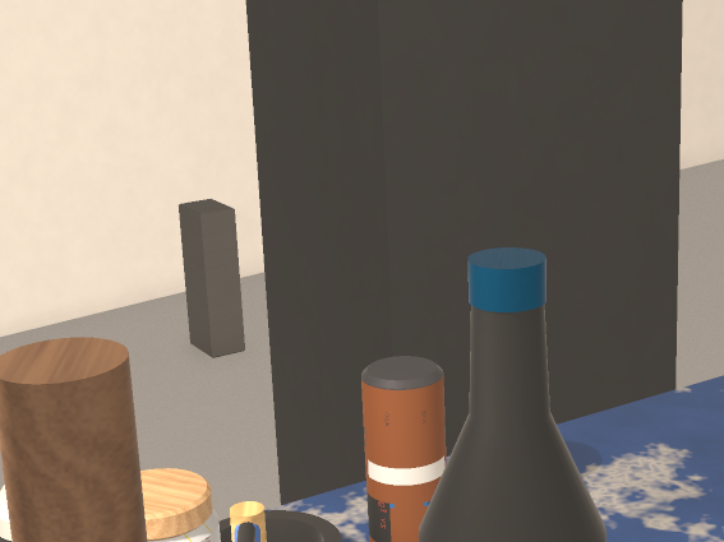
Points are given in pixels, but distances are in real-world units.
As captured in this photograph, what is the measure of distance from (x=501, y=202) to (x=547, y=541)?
1.464m

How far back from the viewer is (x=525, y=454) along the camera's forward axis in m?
0.542

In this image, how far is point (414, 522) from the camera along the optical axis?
911 millimetres

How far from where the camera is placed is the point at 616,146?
2.068m

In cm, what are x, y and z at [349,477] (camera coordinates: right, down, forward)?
(-1.9, 31.2, 213.7)

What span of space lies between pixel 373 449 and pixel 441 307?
3.518 feet

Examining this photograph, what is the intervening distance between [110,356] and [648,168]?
1935mm

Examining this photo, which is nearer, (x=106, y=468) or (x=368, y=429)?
(x=106, y=468)

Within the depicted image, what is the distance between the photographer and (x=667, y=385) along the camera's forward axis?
223.2 cm

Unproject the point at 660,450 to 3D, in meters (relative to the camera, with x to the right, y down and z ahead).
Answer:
(0.231, 0.139, 1.089)

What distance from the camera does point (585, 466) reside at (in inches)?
42.08

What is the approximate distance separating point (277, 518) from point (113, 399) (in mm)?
736

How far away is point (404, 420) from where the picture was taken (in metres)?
0.890

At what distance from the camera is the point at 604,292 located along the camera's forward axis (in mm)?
2120

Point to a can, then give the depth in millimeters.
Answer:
[401,453], 897 millimeters

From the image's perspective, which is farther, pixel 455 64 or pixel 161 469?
pixel 455 64

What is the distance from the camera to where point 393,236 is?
1905mm
